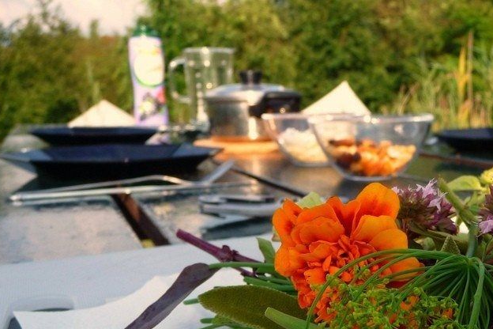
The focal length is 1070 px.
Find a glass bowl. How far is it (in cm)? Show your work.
Location: (371, 143)
Endpoints: (321, 145), (424, 138)
Apparent size = sqrt((424 - 321)^2 + (145 - 138)^2) = 103 px
True size: about 12.8 cm
Distance from the camera = focal length * true size / apparent size = 1070 * 12.8 / 103 = 133.0 cm
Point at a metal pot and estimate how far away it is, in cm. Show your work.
Location: (247, 107)
Endpoints: (209, 119), (295, 91)
Apparent size = sqrt((295 - 209)^2 + (119 - 91)^2) = 90 px
True size: about 15.2 cm
Distance from the camera = focal length * true size / apparent size = 1070 * 15.2 / 90 = 180.7 cm
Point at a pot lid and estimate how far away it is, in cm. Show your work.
Location: (248, 90)
Endpoints: (207, 93), (298, 92)
Apparent size = sqrt((298 - 207)^2 + (93 - 92)^2) = 91 px
True size: about 15.3 cm
Distance from the camera = focal length * true size / apparent size = 1070 * 15.3 / 91 = 179.9 cm
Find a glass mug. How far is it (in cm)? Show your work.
Location: (200, 78)
Endpoints: (186, 119), (212, 47)
Apparent size = sqrt((212 - 186)^2 + (119 - 47)^2) = 77 px
True size: about 17.1 cm
Distance from the camera = focal length * true size / apparent size = 1070 * 17.1 / 77 = 237.6 cm
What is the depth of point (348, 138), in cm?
132.2
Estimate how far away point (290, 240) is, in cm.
80.8
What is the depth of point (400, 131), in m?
1.336
